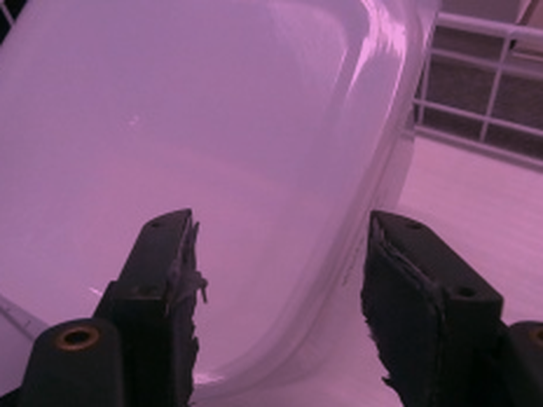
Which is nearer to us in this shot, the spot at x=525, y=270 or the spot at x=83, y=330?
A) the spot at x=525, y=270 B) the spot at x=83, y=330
B
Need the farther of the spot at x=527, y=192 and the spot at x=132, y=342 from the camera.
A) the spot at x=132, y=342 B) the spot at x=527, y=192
B
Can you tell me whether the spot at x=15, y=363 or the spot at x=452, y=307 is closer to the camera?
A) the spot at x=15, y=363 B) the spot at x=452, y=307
B
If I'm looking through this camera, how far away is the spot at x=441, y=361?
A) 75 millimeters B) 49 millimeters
A
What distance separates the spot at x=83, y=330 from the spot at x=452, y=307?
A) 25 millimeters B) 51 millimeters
B
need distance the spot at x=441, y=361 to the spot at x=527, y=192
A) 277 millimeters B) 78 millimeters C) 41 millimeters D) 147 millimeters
D
